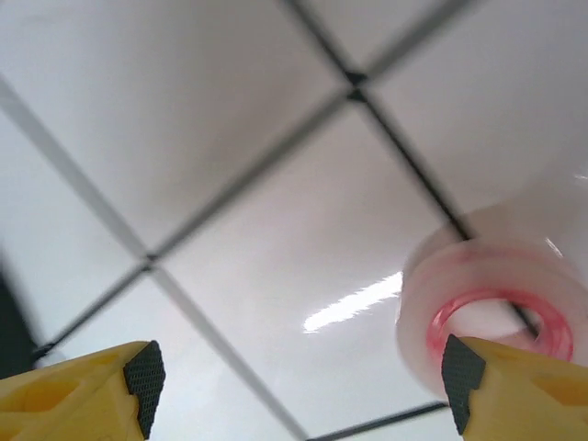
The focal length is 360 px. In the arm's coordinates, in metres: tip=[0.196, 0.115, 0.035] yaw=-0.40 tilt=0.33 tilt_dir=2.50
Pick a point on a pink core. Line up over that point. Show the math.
Pink core: at (488, 312)
Where the gripper would land: (329, 296)
Offset right in the picture ≈ 0.047 m
Offset up in the picture ≈ 0.001 m
Picture right, in the arm's axes = (cos(yaw), sin(yaw)) = (cos(-0.40), sin(-0.40)) = (0.921, -0.389)
Picture up, in the arm's axes = (-sin(yaw), cos(yaw)) = (0.389, 0.921)
Move = offset right * picture right + offset up * picture up = 0.047 * (0.921, -0.389) + 0.001 * (0.389, 0.921) = (0.044, -0.017) m
Target = tip + move = (0.196, 0.115) + (0.044, -0.017) = (0.240, 0.098) m
Distance to move = sqrt(0.044^2 + (-0.017)^2) = 0.047 m
Lined up before the move (within 0.02 m)? 0.047 >= 0.02, so no
